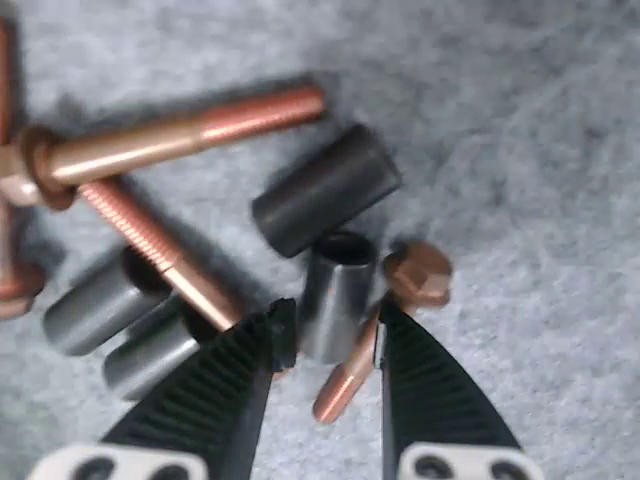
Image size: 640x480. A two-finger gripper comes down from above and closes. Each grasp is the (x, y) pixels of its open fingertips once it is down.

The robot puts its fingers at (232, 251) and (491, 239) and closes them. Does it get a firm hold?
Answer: Yes

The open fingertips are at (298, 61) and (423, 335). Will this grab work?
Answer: Yes

